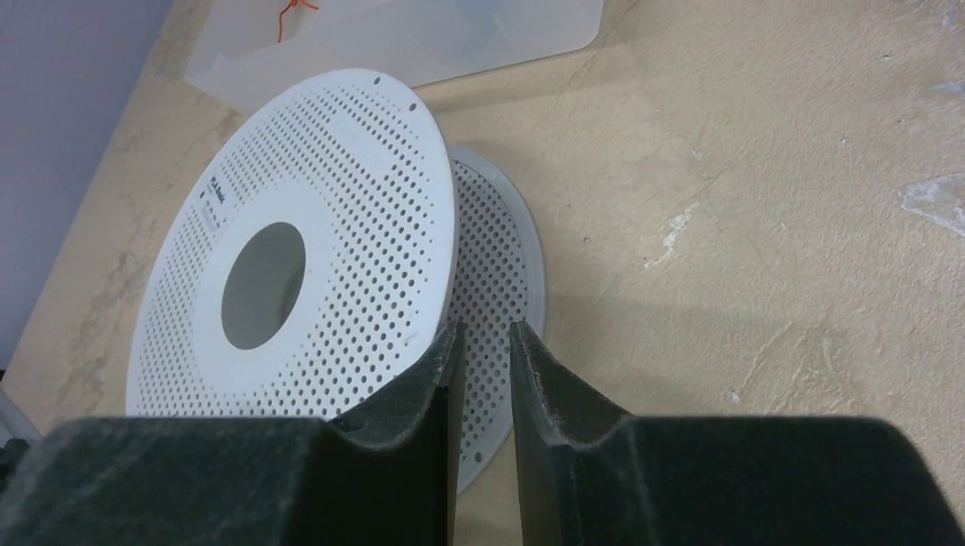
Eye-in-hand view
TCP lateral offset to the grey-white perforated spool near (501, 270) (cm; positive means right) = 0.6
